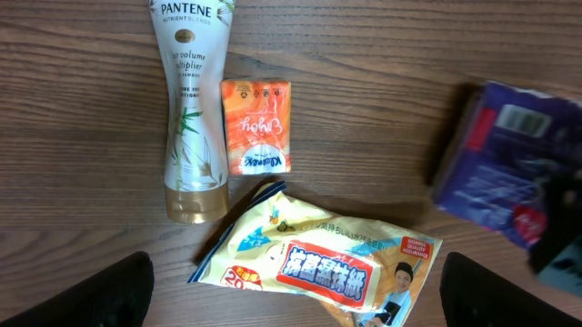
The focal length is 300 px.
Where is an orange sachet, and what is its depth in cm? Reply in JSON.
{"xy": [255, 100], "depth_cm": 21.9}
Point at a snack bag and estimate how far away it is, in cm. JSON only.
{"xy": [296, 249], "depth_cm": 26.8}
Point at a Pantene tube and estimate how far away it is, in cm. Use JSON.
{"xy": [191, 22], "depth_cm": 17.7}
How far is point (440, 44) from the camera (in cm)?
26.2
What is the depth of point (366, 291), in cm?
27.1
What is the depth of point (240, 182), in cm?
27.1
